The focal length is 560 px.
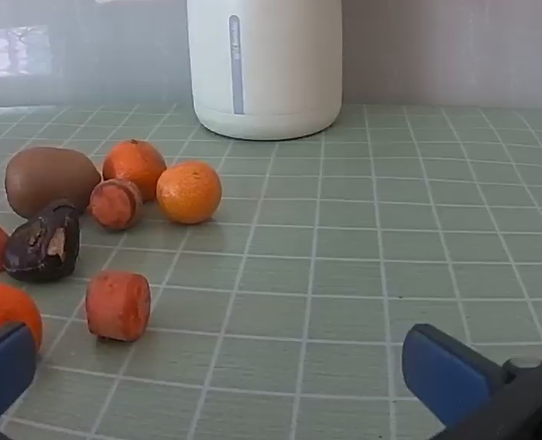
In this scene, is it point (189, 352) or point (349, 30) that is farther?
point (349, 30)

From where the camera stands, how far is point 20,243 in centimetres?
28.3

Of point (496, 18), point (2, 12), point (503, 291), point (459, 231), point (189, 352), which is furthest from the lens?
point (2, 12)

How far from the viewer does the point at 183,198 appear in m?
0.326

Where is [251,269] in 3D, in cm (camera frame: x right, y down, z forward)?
(-1.0, 2.6, 30.0)

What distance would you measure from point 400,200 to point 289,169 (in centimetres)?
8.8

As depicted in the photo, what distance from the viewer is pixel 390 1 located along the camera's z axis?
0.517 meters

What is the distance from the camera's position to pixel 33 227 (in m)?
0.289

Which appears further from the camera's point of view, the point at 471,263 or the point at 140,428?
the point at 471,263

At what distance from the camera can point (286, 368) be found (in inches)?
9.20

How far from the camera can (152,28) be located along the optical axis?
56.3 cm

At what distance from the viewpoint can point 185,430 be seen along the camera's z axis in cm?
20.2

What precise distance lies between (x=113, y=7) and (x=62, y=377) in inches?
17.70

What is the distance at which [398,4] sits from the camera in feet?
1.697

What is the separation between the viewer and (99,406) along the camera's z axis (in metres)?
0.212

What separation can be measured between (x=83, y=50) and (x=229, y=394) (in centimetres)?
48.4

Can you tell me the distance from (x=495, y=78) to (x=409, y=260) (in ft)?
1.062

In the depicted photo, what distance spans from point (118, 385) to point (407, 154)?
29.1 cm

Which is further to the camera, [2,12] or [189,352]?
[2,12]

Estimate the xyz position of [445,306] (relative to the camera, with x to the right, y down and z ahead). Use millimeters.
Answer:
(86, 42, 267)

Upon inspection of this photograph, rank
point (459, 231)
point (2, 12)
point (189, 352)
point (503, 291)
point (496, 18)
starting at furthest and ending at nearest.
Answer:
point (2, 12) → point (496, 18) → point (459, 231) → point (503, 291) → point (189, 352)

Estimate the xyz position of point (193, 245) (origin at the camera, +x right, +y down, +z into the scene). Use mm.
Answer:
(-44, 15, 322)

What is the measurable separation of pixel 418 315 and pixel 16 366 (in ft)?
0.642
